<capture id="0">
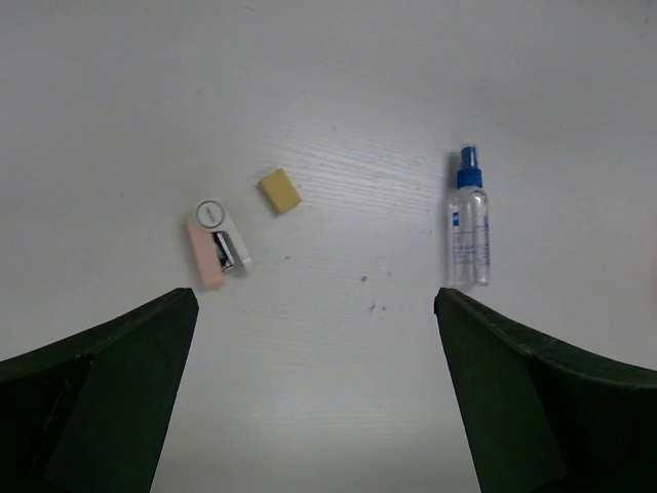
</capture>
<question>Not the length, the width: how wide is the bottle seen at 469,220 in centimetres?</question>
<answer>4cm.</answer>
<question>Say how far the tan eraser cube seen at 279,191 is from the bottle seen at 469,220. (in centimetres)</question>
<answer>17cm.</answer>
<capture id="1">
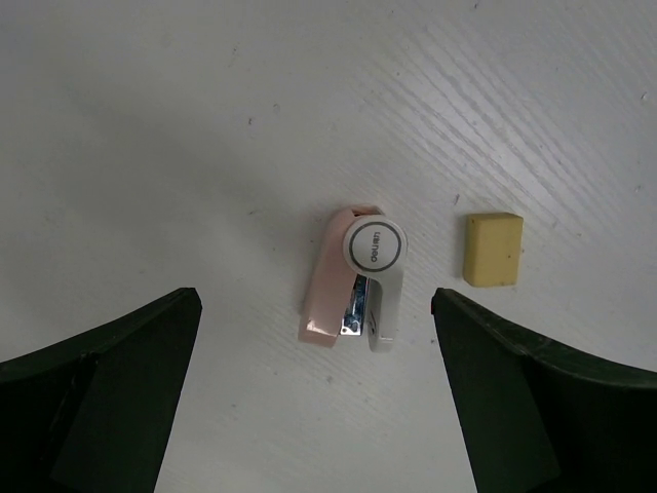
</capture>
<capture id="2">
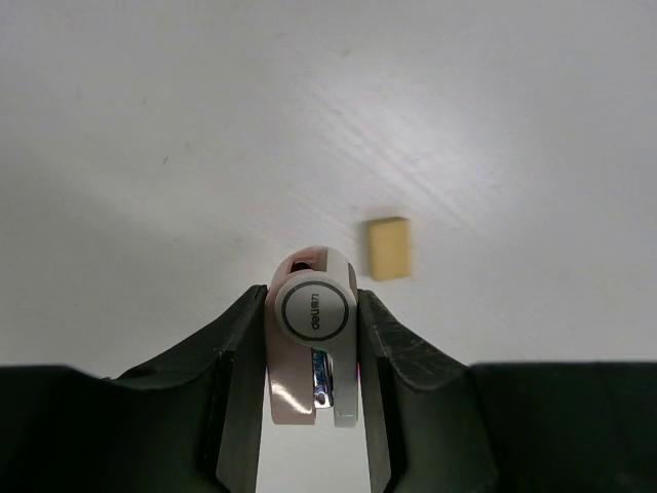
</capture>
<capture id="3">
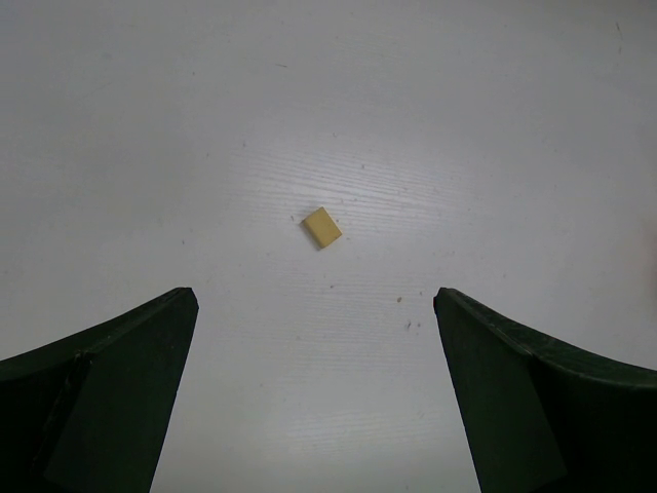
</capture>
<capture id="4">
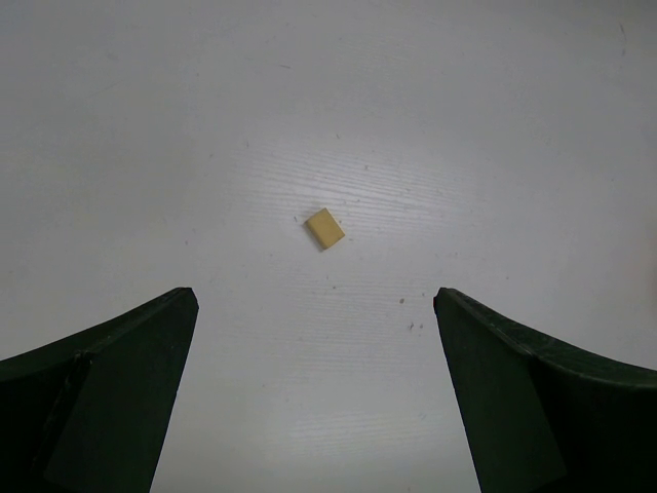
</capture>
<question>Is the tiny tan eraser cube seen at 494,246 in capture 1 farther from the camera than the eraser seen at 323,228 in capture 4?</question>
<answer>No.</answer>
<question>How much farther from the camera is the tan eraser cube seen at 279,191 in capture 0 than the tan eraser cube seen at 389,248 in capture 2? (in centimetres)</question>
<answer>11cm.</answer>
